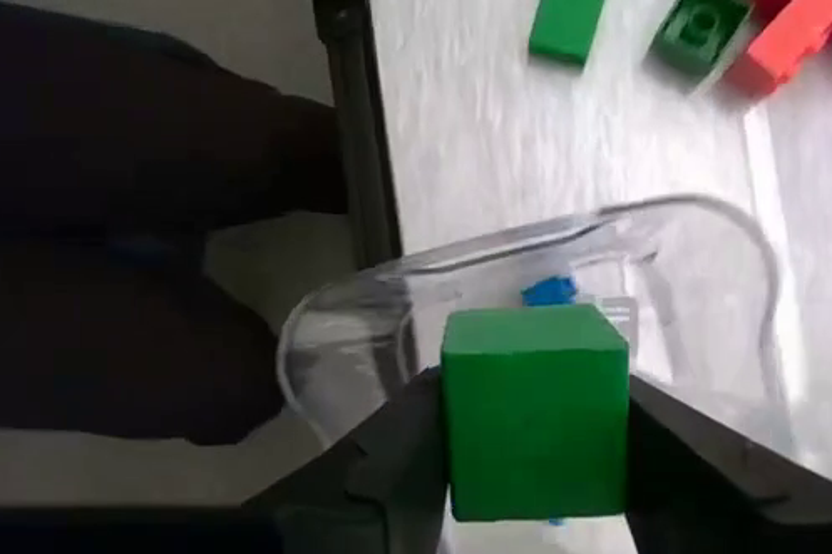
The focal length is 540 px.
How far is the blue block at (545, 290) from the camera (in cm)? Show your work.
Physical size ≈ 2.5 cm
Edges: (523, 292), (576, 289)
Size in the image = √((576 − 523)² + (292 − 289)²) = 53 px
Distance = focal length × physical size / size in the image = 540 × 2.5 / 53 = 25.5 cm
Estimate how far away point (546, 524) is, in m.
0.29
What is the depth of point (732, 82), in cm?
26.6
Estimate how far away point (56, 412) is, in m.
0.56
